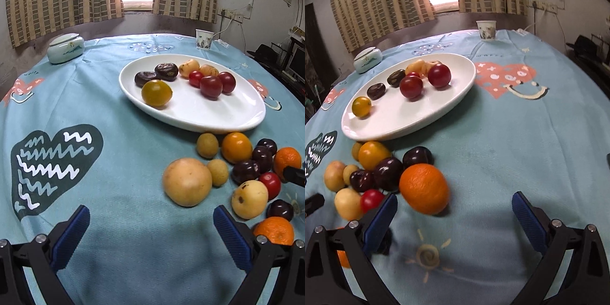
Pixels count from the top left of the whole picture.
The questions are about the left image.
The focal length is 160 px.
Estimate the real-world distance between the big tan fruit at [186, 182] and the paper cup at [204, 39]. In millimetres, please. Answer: 576 mm
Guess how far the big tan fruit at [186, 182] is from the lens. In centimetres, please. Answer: 12.7 cm
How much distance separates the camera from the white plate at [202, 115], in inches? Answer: 8.4 in
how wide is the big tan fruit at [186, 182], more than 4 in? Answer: no
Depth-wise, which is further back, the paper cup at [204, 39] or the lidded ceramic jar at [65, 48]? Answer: the paper cup
